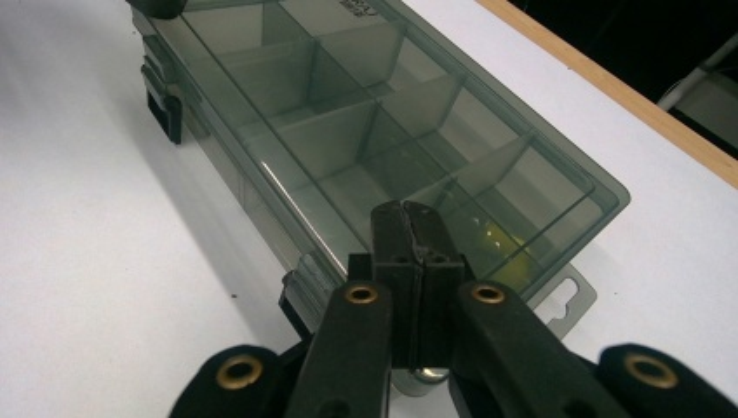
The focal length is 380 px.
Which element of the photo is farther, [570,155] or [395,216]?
[570,155]

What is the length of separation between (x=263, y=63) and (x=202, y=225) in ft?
0.254

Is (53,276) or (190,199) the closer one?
(53,276)

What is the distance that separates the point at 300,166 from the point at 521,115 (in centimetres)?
11.7

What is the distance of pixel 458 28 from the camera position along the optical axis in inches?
12.64

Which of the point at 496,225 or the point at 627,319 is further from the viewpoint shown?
the point at 627,319

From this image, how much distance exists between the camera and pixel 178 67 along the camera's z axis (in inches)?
5.80

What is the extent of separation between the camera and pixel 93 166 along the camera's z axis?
0.524ft

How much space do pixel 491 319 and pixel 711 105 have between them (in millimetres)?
1667

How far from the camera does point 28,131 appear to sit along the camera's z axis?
0.530 ft

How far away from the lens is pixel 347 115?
158 millimetres

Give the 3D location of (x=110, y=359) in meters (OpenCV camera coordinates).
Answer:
(-0.083, 0.048, 0.121)

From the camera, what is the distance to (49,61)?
188 millimetres

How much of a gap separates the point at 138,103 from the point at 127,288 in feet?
0.327

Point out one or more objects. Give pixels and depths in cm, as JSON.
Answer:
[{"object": "lid", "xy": [366, 112], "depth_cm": 16.5}]

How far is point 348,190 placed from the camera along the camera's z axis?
0.606 ft

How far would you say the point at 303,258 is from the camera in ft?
0.375

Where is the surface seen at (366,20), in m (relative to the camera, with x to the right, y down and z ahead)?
(-0.001, -0.117, 0.232)
